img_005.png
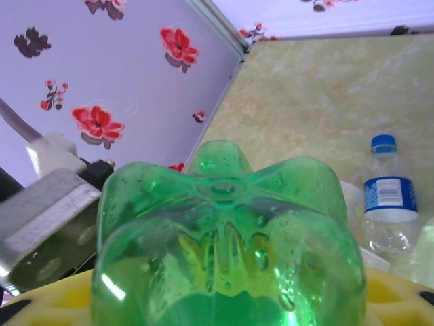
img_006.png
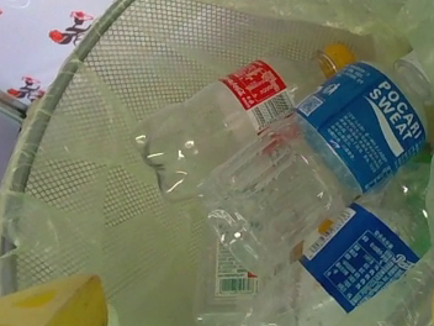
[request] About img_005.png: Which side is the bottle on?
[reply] right
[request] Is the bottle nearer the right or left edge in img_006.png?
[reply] right
